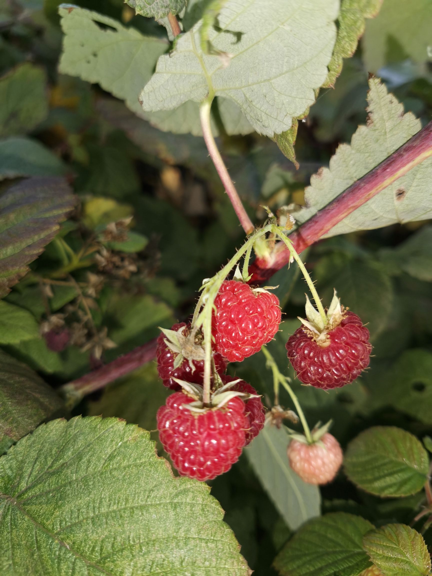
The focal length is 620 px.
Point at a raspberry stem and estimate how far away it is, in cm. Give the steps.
Position in the image: (209, 307)
Edge pixels: (204, 404), (268, 224)
Size in the image = √((268 - 204)² + (404 - 224)²) = 191 px
Actual size ≈ 3.9 cm
Depth = focal length × actual size / size in the image = 620 × 3.9 / 191 = 12.7 cm
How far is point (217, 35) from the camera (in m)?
0.139
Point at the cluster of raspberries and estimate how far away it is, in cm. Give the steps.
Position in the image: (246, 413)
Edge pixels: (158, 430), (360, 323)
Size in the image = √((360 - 158)² + (430 - 323)²) = 229 px
Actual size ≈ 4.9 cm
Depth = focal length × actual size / size in the image = 620 × 4.9 / 229 = 13.3 cm
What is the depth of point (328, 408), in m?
0.199
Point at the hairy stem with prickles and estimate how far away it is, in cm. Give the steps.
Position in the image: (222, 167)
Edge pixels: (200, 106), (247, 234)
Size in the image = √((247 - 200)² + (234 - 106)²) = 136 px
Actual size ≈ 3.3 cm
Depth = focal length × actual size / size in the image = 620 × 3.3 / 136 = 15.0 cm
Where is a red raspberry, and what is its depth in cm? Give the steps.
Position in the image: (203, 435)
Edge pixels: (158, 427), (244, 444)
Size in the image = √((244 - 158)² + (444 - 427)²) = 88 px
Actual size ≈ 1.8 cm
Depth = focal length × actual size / size in the image = 620 × 1.8 / 88 = 12.7 cm
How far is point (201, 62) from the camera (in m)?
0.144
